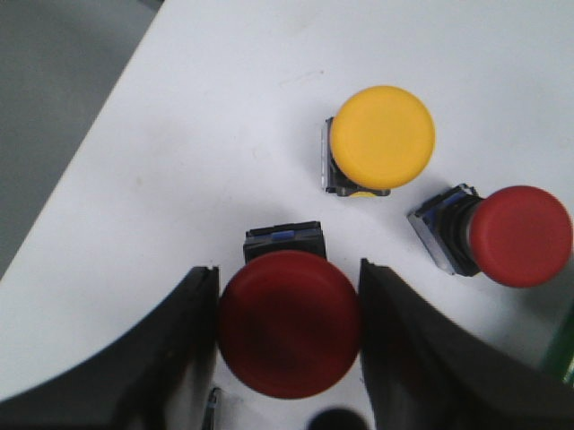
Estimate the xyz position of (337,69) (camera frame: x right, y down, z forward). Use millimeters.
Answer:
(26, -67, 234)

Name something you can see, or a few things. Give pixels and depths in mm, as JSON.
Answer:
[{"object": "white table", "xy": [180, 134], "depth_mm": 231}, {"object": "yellow button", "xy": [381, 136], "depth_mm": 159}]

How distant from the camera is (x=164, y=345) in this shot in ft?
0.26

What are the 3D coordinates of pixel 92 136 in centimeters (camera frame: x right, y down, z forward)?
(-10.1, -3.0, 22.9)

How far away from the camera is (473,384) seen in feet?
0.21

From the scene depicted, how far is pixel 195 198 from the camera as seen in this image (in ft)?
0.76

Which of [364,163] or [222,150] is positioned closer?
[364,163]

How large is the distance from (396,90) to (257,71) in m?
0.10

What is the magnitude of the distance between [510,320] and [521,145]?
0.09 meters

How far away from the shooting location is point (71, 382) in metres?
0.07

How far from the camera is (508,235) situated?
0.524 feet

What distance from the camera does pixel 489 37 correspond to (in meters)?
0.24

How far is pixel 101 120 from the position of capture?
229 millimetres

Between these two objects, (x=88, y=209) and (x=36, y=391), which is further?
(x=88, y=209)

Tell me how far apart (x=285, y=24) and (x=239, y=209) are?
0.10 meters

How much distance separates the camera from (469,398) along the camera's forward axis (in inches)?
2.48

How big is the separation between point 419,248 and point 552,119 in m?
0.10

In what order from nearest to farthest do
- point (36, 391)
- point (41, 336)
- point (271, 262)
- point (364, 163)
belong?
point (36, 391) < point (271, 262) < point (364, 163) < point (41, 336)
